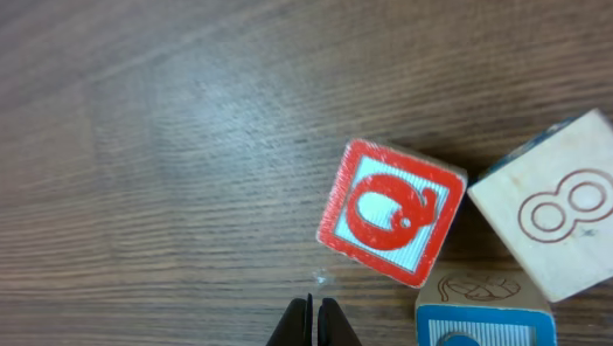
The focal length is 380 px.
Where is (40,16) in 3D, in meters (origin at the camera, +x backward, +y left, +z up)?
(-0.187, 0.130, 0.076)

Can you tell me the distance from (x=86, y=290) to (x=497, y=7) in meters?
0.207

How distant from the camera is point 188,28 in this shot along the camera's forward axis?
15.0cm

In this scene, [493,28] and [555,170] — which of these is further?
[493,28]

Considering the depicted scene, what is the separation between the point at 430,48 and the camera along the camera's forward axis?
114 mm

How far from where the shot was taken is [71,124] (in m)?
0.182

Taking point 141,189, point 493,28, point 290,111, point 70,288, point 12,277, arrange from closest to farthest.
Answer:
1. point 493,28
2. point 290,111
3. point 141,189
4. point 70,288
5. point 12,277

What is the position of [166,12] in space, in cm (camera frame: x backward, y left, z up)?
(-15.5, 5.7, 6.5)

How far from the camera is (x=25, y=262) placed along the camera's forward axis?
20.3 cm

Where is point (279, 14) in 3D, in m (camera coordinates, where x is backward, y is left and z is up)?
(-0.134, 0.009, 0.056)

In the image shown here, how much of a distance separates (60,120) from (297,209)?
132 millimetres

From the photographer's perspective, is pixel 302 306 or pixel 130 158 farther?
pixel 130 158

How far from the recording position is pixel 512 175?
0.080 meters

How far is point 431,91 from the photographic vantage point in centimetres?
11.5

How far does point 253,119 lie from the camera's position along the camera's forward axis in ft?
0.461

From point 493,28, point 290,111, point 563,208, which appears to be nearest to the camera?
point 563,208

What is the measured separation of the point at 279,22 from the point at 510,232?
0.100m

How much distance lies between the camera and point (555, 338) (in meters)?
0.079

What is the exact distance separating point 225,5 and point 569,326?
0.503ft

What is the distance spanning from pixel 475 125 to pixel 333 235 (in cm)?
5.4

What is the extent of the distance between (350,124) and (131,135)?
100 mm

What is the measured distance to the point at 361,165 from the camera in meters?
0.095

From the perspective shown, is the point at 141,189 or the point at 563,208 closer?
the point at 563,208
